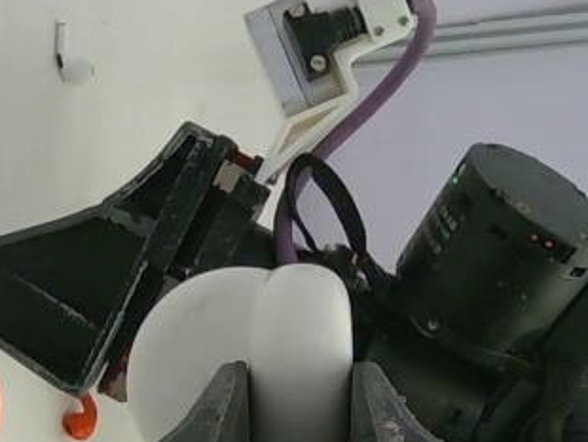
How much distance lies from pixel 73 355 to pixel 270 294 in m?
0.138

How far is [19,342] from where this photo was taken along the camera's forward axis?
260 millimetres

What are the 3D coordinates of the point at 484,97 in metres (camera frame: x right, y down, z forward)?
(0.235, -0.151, 0.919)

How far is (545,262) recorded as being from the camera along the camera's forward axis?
8.67 inches

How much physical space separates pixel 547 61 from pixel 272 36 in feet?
2.419

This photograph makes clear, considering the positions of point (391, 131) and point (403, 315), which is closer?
point (403, 315)

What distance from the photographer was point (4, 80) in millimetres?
350

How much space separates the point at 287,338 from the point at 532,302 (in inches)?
4.72

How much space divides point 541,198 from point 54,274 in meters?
0.166

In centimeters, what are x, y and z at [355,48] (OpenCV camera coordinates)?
(2.1, -5.9, 25.8)

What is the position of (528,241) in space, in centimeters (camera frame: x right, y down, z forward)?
(7.0, 0.6, 21.9)

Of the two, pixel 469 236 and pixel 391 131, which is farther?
pixel 391 131

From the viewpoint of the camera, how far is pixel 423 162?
0.919 m

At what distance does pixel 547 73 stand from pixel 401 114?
183mm

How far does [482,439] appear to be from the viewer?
25.7cm

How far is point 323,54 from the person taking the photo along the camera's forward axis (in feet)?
0.847

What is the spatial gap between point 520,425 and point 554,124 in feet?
2.299

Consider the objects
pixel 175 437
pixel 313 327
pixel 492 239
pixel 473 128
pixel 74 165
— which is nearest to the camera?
pixel 175 437

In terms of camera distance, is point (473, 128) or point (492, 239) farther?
point (473, 128)

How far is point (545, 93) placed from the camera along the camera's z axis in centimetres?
90.1

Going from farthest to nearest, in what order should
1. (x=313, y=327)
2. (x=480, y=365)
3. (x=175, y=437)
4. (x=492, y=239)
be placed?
1. (x=480, y=365)
2. (x=492, y=239)
3. (x=313, y=327)
4. (x=175, y=437)

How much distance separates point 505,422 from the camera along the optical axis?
25.6 centimetres

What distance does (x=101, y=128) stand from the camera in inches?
17.36
